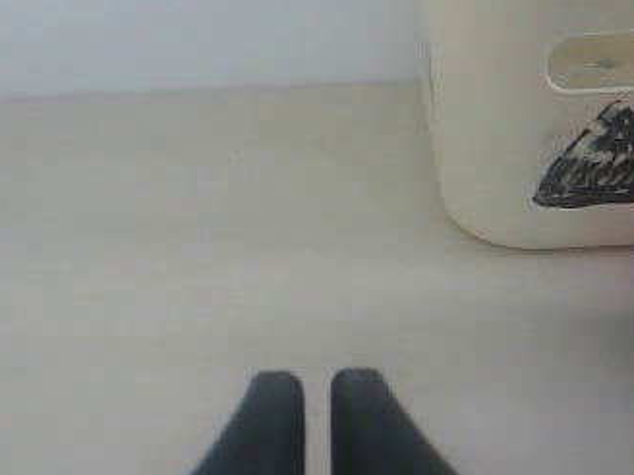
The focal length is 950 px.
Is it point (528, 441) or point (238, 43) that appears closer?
point (528, 441)

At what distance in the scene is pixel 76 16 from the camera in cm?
67.9

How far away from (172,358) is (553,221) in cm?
19.7

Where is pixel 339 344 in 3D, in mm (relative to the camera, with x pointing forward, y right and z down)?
(435, 10, 49)

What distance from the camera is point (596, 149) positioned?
0.445 m

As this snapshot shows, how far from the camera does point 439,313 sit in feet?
1.477

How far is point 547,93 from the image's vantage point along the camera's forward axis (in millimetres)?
429

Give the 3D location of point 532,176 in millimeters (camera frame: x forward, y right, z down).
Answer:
(459, 104, -29)

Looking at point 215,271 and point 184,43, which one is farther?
point 184,43

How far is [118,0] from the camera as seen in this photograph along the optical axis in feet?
2.201

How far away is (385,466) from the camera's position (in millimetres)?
89

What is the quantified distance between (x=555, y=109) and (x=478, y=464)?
16.7 cm

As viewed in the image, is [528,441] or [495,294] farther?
[495,294]

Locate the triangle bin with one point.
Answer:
(611, 49)

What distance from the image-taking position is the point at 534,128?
0.442 m

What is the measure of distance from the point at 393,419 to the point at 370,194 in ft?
1.500

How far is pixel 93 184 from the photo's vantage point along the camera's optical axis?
586 millimetres

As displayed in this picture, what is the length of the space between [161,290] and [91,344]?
4.9 centimetres
